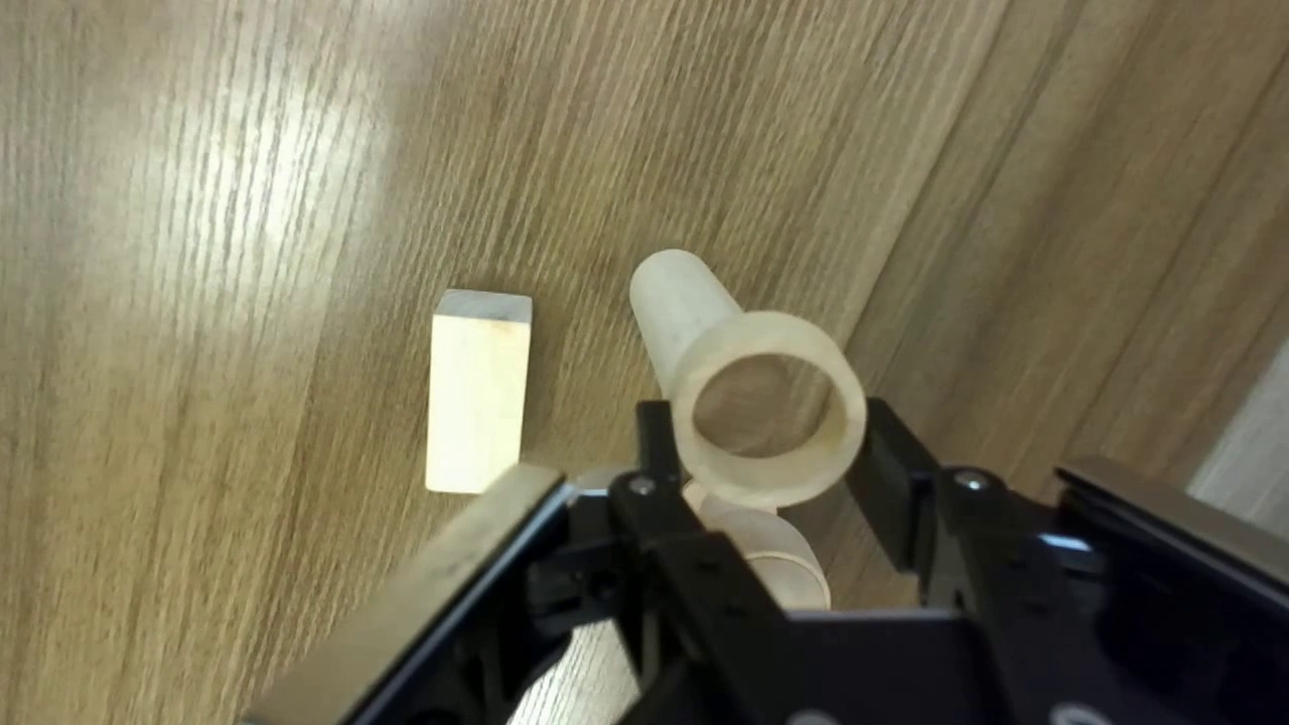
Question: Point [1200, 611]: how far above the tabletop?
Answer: 0.175 m

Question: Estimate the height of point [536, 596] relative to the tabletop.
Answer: 0.154 m

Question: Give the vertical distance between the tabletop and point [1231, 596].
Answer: 0.177 m

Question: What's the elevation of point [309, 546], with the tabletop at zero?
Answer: 0.000 m

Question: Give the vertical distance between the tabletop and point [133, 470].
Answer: 0.000 m

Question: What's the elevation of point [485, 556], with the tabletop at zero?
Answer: 0.159 m

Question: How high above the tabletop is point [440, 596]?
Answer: 0.168 m

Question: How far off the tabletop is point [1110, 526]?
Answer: 0.159 m

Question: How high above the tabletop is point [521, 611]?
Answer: 0.156 m

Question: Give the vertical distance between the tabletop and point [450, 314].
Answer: 0.025 m

